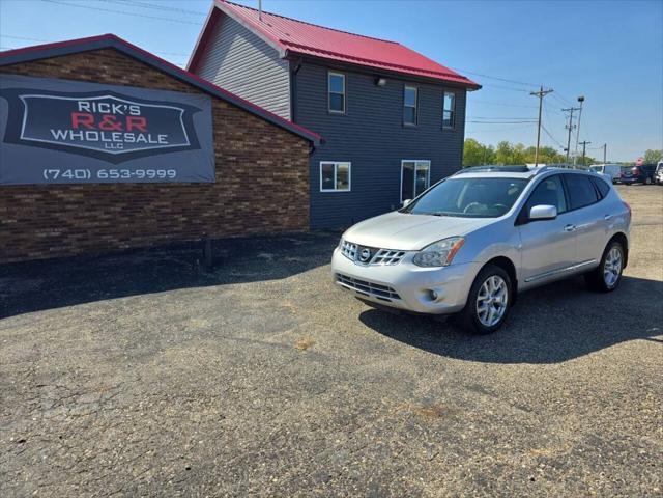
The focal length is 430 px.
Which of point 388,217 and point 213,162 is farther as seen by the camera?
point 213,162

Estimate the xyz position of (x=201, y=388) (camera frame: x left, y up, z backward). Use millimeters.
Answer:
(1051, -1127, -3475)

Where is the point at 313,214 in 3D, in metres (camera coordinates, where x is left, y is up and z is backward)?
(0.60, 1.16, -14.30)

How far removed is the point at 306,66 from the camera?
1383 centimetres

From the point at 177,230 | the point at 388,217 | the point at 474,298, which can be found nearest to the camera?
the point at 474,298

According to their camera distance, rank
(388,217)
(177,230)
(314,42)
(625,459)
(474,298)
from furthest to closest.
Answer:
(314,42), (177,230), (388,217), (474,298), (625,459)

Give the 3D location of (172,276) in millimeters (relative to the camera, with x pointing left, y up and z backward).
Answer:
(2636, -455, -7121)

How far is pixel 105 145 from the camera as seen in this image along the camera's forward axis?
344 inches

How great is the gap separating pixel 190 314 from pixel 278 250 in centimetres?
427

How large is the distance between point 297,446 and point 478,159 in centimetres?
8085

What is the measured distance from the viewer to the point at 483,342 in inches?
172

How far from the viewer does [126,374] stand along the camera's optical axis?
3.74 metres

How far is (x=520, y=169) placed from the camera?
5.56 meters

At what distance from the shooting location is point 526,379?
3.63 m

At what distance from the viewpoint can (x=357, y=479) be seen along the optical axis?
2.44m

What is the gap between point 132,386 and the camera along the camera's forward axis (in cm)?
352

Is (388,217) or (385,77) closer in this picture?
(388,217)

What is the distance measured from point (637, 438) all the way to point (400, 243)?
7.86ft

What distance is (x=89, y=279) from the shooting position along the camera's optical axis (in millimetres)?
6902

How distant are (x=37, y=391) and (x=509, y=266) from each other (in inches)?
180

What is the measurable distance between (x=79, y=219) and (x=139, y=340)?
5353 mm

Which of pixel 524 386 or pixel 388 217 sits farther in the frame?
pixel 388 217

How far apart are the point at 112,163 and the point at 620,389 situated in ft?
30.2
